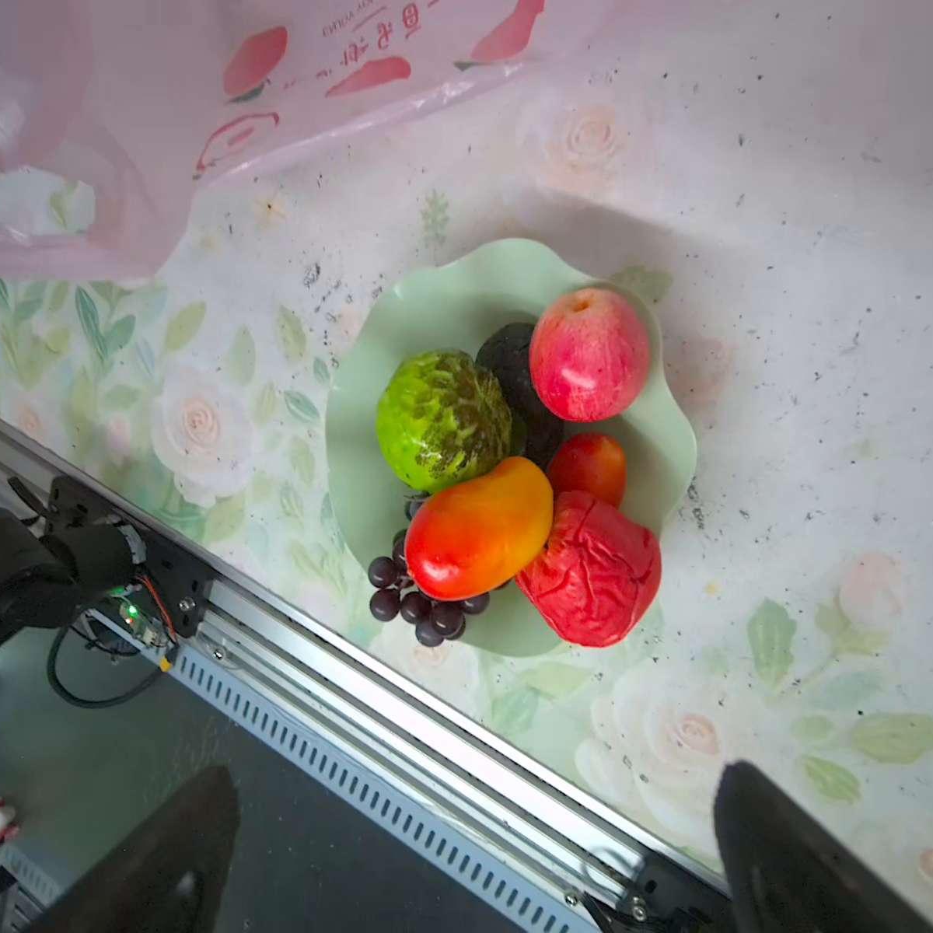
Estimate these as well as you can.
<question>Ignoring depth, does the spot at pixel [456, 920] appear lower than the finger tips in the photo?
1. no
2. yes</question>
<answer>2. yes</answer>
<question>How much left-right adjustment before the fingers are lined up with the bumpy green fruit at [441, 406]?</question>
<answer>Left: 1.4 centimeters</answer>
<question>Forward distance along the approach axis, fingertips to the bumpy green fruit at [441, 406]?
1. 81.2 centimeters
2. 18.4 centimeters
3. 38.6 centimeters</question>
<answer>2. 18.4 centimeters</answer>
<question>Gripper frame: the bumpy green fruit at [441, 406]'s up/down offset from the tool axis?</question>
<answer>Up: 0.9 centimeters</answer>
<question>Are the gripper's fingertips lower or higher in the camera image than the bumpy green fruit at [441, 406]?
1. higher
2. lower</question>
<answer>2. lower</answer>
